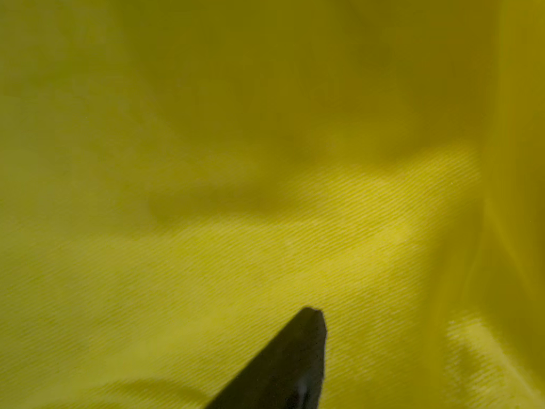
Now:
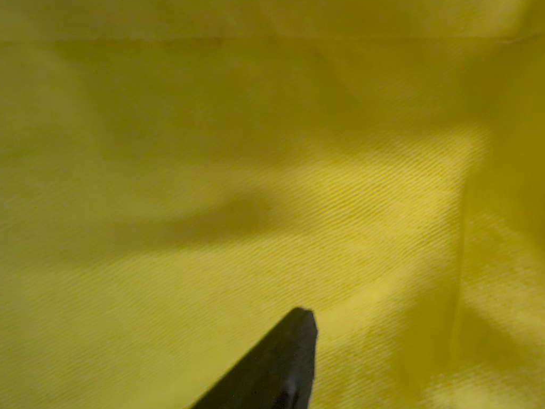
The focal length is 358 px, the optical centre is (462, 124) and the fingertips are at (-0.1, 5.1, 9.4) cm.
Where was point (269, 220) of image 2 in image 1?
[298, 153]
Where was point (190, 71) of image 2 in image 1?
out of view
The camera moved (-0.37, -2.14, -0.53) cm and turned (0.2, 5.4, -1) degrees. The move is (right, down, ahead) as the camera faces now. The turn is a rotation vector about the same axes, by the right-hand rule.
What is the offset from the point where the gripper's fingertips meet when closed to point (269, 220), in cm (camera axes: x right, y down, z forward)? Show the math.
Same point in image 1: (298, 153)
Lens distortion: small
Without the rotation = (298, 153) rotated by (-0.2, -5.4, 1) degrees = (255, 152)
Disparity in y = 152 - 220 = -68 px
Pixels from centre = 152 - 124 = 28 px
Depth = (focal length · move down - pixels from centre · move ahead) / disparity = (358 · (-2.14) - 28 · (-0.53)) / (-68) = (-766.12 - (-14.84)) / (-68) = -751.28 / (-68) = 11.0 cm
Right of the camera ≈ -5.9 cm
Down from the camera ≈ 2.8 cm
Offset = (right, down, depth) - fingertips = (-5.9, 2.8, 11.0) - (-0.1, 5.1, 9.4) = (-5.8, -2.3, 1.6) cm
Is that point where the fingertips would close? no
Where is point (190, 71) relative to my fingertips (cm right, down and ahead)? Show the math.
Same point in image 1: out of view, so can't triangulate
Estimated depth ≈ 9.6 cm
Right of the camera = (x - centre x) · depth / focal length = (190 - 462) · 9.6 / 358 = -7.3 cm
Down from the camera = (y - centre y) · depth / focal length = (71 - 124) · 9.6 / 358 = -1.4 cm
Offset = (right, down, depth) - fingertips = (-7.3, -1.4, 9.6) - (-0.1, 5.1, 9.4) = (-7.2, -6.5, 0.2) cm
Is that point where the fingertips would close? no
